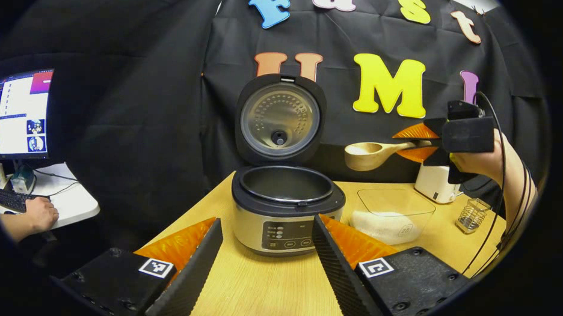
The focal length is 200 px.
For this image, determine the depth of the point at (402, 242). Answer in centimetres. 31.9cm
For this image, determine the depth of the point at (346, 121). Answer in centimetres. 71.9cm
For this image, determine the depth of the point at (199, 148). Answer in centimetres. 88.2cm
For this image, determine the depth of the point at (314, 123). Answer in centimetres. 44.2cm
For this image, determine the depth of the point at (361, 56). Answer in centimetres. 63.3cm
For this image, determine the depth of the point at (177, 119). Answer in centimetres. 76.2cm
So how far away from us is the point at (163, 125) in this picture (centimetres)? 71.6cm
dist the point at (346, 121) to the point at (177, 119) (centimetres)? 73.9cm
